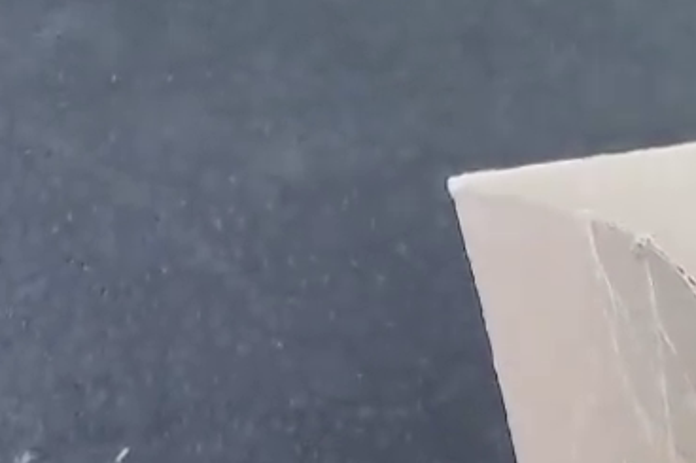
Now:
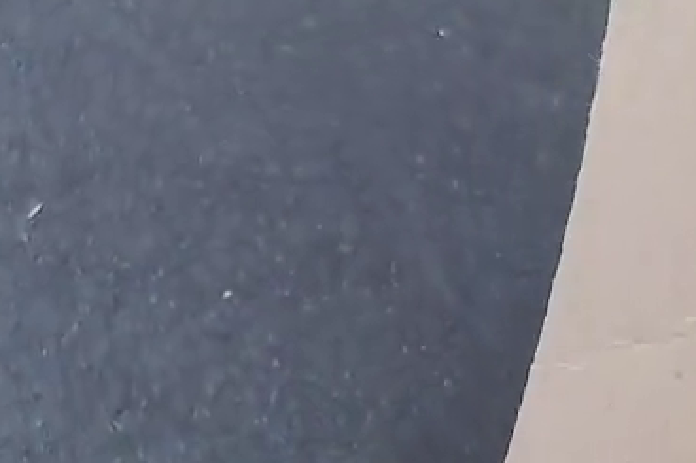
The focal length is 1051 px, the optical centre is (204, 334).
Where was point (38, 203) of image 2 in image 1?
[126, 446]
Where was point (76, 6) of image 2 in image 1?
[162, 225]
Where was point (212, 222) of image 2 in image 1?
out of view
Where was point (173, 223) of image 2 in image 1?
out of view
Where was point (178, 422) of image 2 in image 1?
out of view
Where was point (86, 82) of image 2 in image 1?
[174, 313]
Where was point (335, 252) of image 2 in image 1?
out of view
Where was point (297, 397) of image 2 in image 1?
out of view
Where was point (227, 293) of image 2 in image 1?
out of view
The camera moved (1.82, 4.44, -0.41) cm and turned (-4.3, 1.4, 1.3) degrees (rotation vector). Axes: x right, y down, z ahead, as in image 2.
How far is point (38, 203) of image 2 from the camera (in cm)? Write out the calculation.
In image 1: (126, 446)
Lens distortion: small
Corrected for the turn = (126, 446) rotated by (4.3, -1.4, -1.3) degrees = (102, 369)
Shift in y = 369 − 203 = 166 px
Pixels from centre = 369 − 334 = 35 px
Depth = (focal length × move down − pixels from centre × move ahead) / shift = (1051 × 4.44 − 35 × (-0.41)) / 166 = (4666.44 − (-14.35)) / 166 = 4680.79 / 166 = 28.2 cm
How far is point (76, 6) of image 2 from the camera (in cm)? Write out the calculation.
In image 1: (162, 225)
Lens distortion: too large to triangulate
Depth ≈ 29.4 cm
